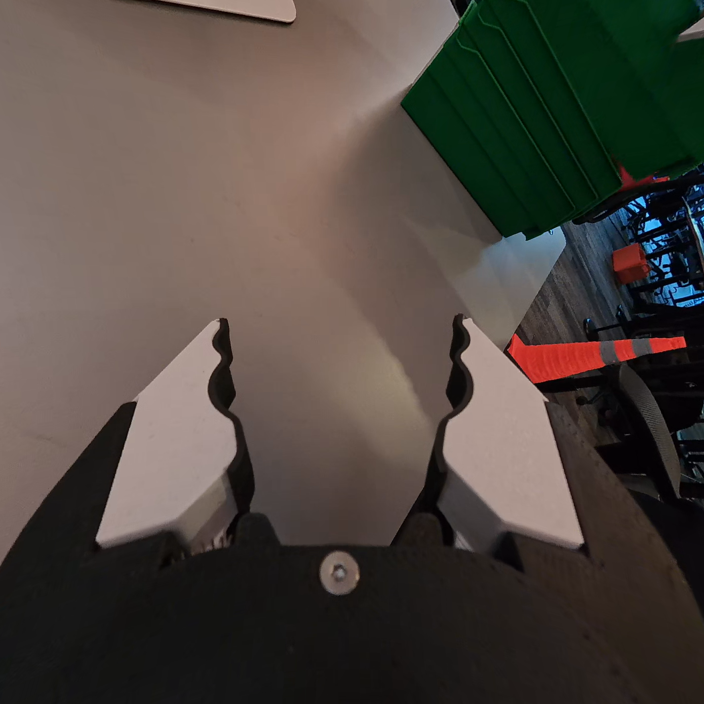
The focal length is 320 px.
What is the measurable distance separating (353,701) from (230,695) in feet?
0.048

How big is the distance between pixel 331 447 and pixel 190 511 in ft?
0.635

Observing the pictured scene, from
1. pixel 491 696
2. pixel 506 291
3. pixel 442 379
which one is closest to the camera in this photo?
pixel 491 696

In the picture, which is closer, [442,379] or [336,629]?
[336,629]

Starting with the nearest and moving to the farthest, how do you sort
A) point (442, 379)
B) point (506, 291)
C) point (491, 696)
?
point (491, 696) < point (442, 379) < point (506, 291)

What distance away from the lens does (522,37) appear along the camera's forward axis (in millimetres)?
347

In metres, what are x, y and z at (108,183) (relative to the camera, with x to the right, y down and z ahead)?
(-0.151, -0.104, 0.193)

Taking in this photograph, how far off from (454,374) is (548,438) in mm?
32

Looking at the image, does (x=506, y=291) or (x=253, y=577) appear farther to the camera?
(x=506, y=291)

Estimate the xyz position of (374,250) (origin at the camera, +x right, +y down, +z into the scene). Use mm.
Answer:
(22, -106, 336)

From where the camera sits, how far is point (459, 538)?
0.237ft

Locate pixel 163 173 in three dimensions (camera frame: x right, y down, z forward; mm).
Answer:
(-130, -123, 215)

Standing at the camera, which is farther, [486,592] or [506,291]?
[506,291]

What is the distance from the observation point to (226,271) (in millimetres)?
228

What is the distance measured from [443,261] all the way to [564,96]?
220 mm

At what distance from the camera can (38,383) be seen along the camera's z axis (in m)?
0.154

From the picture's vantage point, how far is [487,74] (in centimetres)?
37.8

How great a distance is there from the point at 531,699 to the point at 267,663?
0.105 ft

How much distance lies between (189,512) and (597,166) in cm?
55.4

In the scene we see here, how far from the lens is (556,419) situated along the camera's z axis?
0.271 ft

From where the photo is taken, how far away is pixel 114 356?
0.175 meters

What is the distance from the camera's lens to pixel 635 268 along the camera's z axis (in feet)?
13.260

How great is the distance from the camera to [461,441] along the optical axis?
0.249 ft
